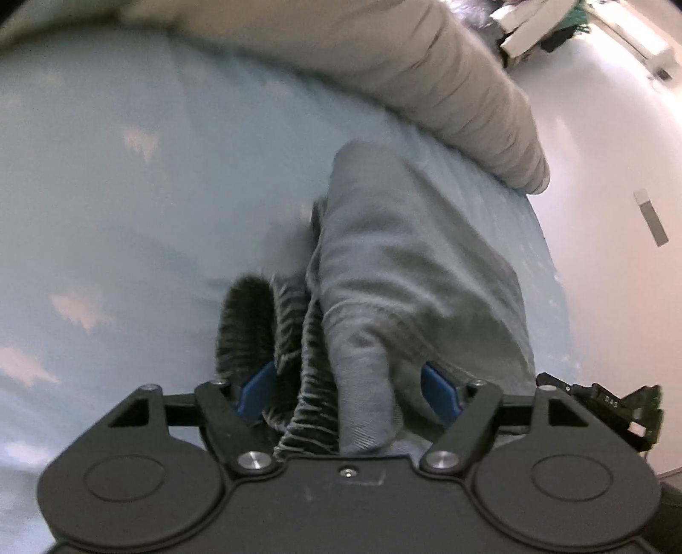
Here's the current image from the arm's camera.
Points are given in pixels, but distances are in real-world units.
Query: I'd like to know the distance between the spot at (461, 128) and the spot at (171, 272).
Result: 0.551 m
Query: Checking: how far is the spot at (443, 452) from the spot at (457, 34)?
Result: 0.595 m
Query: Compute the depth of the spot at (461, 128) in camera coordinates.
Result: 0.513 m
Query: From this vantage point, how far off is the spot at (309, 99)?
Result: 0.346 m
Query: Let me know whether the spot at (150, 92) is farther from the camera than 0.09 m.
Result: Yes
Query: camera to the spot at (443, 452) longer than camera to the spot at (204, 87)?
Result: No
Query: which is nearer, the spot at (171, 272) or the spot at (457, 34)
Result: The spot at (171, 272)
